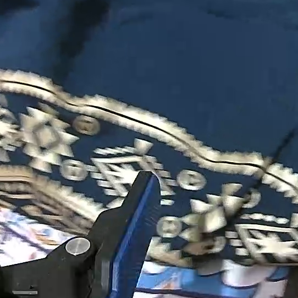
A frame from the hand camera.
(1) What's the z-distance of the cream-and-gold patterned hem at [109, 152] from the camera, in millimetres? Answer in JSON.
Solution: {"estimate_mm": 191}
(2) Which is closer to where the photo was taken from, the spot at [169, 241] or the spot at [124, 227]? Answer in JSON.
Solution: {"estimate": "spot at [124, 227]"}
(3) depth of the spot at [271, 223]
Report lengths in millimetres. Answer in JSON.
Solution: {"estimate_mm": 157}
(4) So which is further, the spot at [137, 149] or the spot at [257, 253]? Answer in JSON.
Solution: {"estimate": "spot at [137, 149]"}
(5) Not the pixel distance, the real one: how far is the cream-and-gold patterned hem at [109, 152] from the spot at [169, 241], in millimetres? Answer in JSON.
Solution: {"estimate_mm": 59}
(6) Work out how far the spot at [200, 148] is from the camera's viewpoint. Report lengths in millimetres. Answer in JSON.
Solution: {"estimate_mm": 176}
(7) Estimate the distance that separates the spot at [137, 149] and the spot at [124, 227]. Report lengths in millimetres. Answer in JSON.
Solution: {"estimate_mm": 99}
(8) What's the depth to the spot at [2, 261], in millimetres? Answer in JSON.
Solution: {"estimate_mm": 217}
